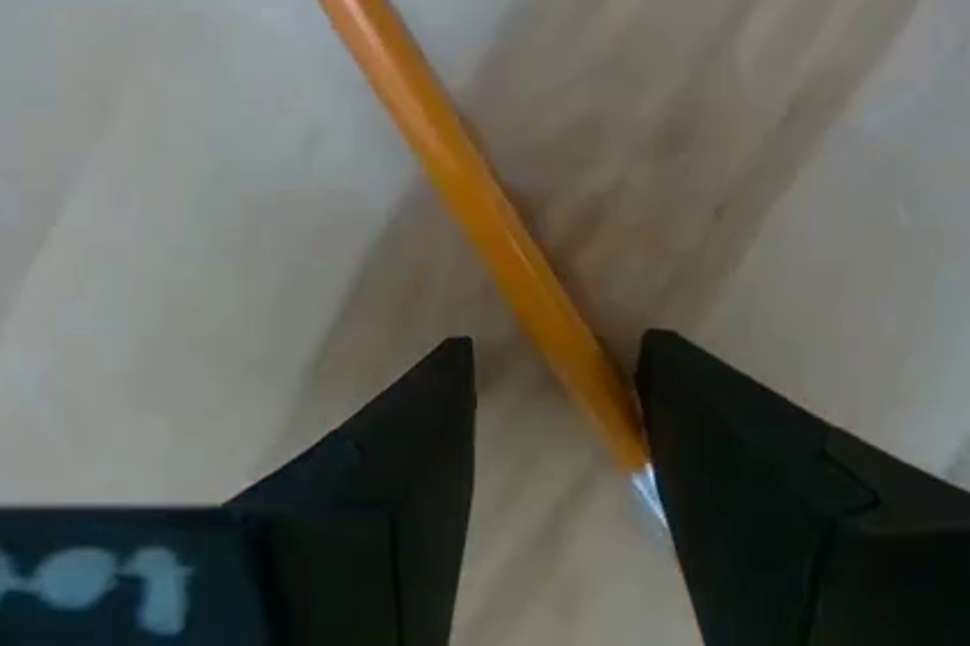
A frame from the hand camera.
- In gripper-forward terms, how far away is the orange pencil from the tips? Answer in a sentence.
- I'd say 0.6 centimeters.
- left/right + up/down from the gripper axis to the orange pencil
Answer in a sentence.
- It needs 2.2 centimeters to the left and 3.3 centimeters up.
